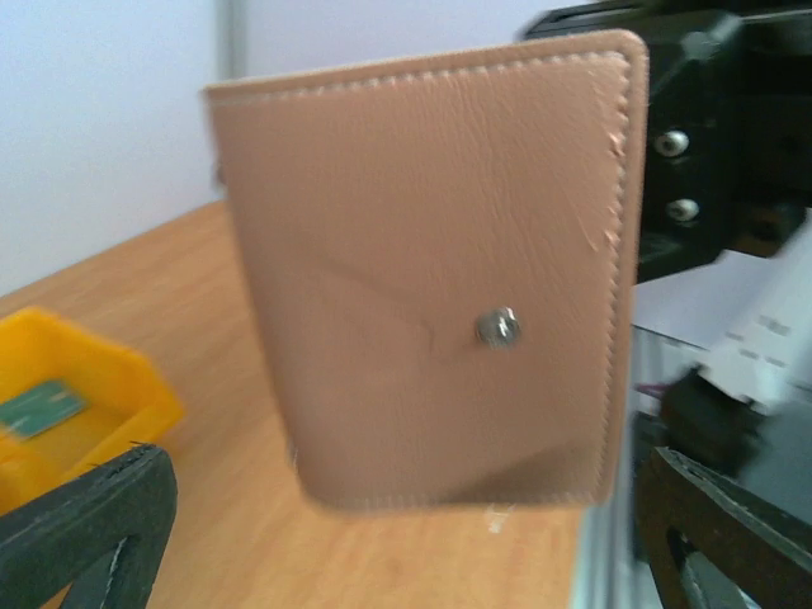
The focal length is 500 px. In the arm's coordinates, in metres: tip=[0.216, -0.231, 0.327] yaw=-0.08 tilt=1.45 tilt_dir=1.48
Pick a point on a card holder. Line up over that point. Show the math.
Card holder: pixel (435, 209)
Spot straight below the gripper: below the image
Gap right in the image ≈ -0.001 m
Gap up in the image ≈ 0.024 m
Image right, in the arm's axes = (cos(yaw), sin(yaw)) = (cos(-0.08), sin(-0.08)) = (0.997, -0.080)
Image up, in the arm's axes = (-sin(yaw), cos(yaw)) = (0.080, 0.997)
Move = gap right * image right + gap up * image up = -0.001 * (0.997, -0.080) + 0.024 * (0.080, 0.997) = (0.001, 0.024) m
New position = tip + move = (0.216, -0.231) + (0.001, 0.024) = (0.217, -0.207) m
Distance to move = sqrt(0.001^2 + 0.024^2) = 0.024 m
Lined up before moving (within 0.02 m)? 0.024 >= 0.02, so no
